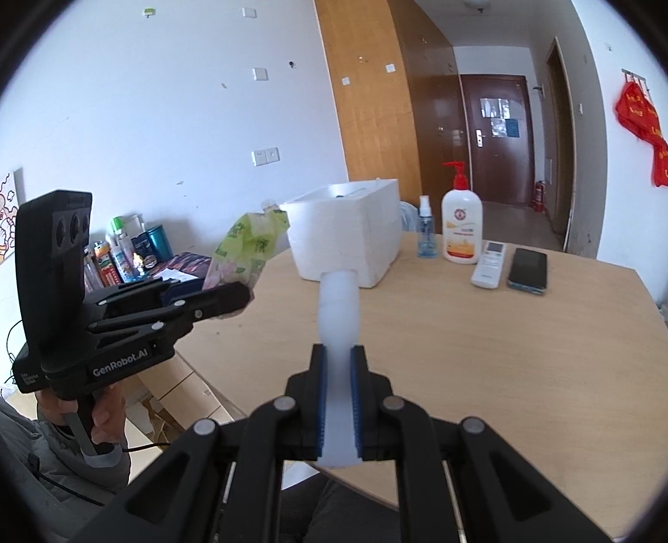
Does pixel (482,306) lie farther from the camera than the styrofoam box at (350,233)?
no
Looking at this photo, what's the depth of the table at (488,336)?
0.298 m
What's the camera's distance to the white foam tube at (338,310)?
0.134 m
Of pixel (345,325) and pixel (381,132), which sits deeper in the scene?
pixel (381,132)
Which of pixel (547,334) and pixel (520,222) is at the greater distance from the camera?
pixel (520,222)
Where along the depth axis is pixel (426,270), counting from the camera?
0.485 m
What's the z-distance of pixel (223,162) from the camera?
1.145 m
